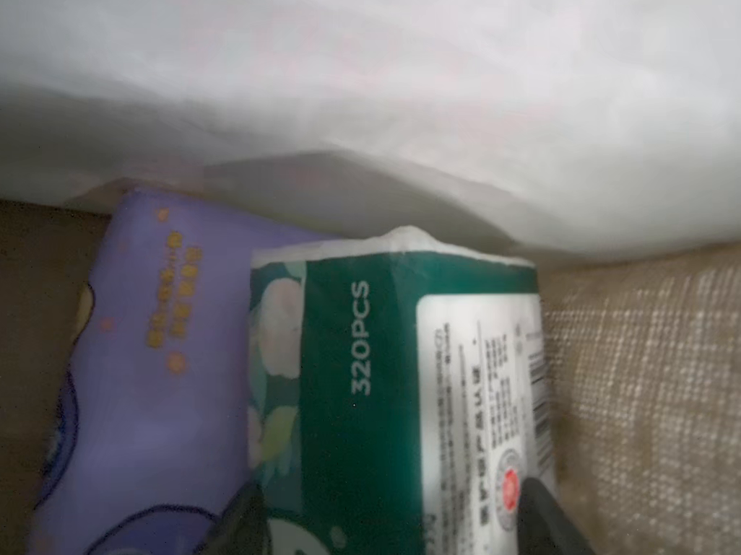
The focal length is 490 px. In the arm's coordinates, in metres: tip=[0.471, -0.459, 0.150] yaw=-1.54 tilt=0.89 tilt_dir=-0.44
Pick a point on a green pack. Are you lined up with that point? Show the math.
Green pack: at (400, 436)
Going straight down, the gripper lands at: (388, 504)
Error right in the image ≈ -0.005 m (measured parallel to the ground, though from here the point appears right of the landing spot)
Error up in the image ≈ 0.012 m
Image right, in the arm's axes = (cos(yaw), sin(yaw)) = (cos(-1.54), sin(-1.54)) = (0.031, -1.000)
Image up, in the arm's axes = (-sin(yaw), cos(yaw)) = (1.000, 0.031)
Move = error right × image right + error up × image up = -0.005 × (0.031, -1.000) + 0.012 × (1.000, 0.031) = (0.012, 0.005) m
Goal = tip + move = (0.471, -0.459) + (0.012, 0.005) = (0.483, -0.454) m
Distance to move = √(0.012² + 0.005²) = 0.013 m
Lined up (within 0.02 m)? 0.013 < 0.02, so yes
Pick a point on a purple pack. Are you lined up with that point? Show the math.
Purple pack: at (145, 469)
Going straight down, the gripper lands at: (388, 504)
Error right in the image ≈ -0.041 m
Error up in the image ≈ 0.004 m
Image right, in the arm's axes = (cos(yaw), sin(yaw)) = (cos(-1.54), sin(-1.54)) = (0.031, -1.000)
Image up, in the arm's axes = (-sin(yaw), cos(yaw)) = (1.000, 0.031)
Move = error right × image right + error up × image up = -0.041 × (0.031, -1.000) + 0.004 × (1.000, 0.031) = (0.003, 0.041) m
Goal = tip + move = (0.471, -0.459) + (0.003, 0.041) = (0.474, -0.418) m
Distance to move = √(0.003² + 0.041²) = 0.041 m
Lined up (within 0.02 m)? 0.041 ≥ 0.02, so no
